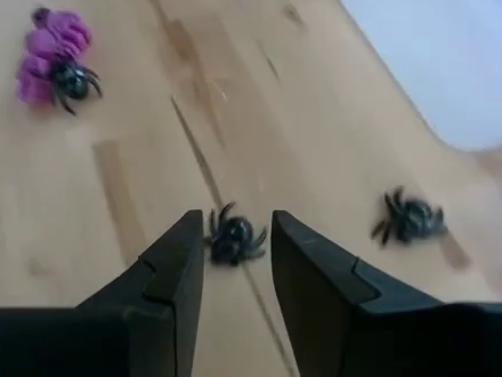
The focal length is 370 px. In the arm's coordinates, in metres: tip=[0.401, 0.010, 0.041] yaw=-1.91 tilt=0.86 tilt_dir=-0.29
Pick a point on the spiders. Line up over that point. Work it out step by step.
Spiders: pixel (235, 238)
Where the gripper would land: (240, 271)
Error right in the picture ≈ -0.002 m
Error up in the picture ≈ 0.013 m
Picture right, in the arm's axes = (cos(yaw), sin(yaw)) = (cos(-1.91), sin(-1.91)) = (-0.333, -0.943)
Picture up, in the arm's axes = (-sin(yaw), cos(yaw)) = (0.943, -0.333)
Move = error right × picture right + error up × picture up = -0.002 × (-0.333, -0.943) + 0.013 × (0.943, -0.333) = (0.013, -0.002) m
Target = tip + move = (0.401, 0.010) + (0.013, -0.002) = (0.414, 0.008) m
Distance to move = √(0.013² + (-0.002)²) = 0.013 m
Lined up already (within 0.02 m)? 0.013 < 0.02, so yes
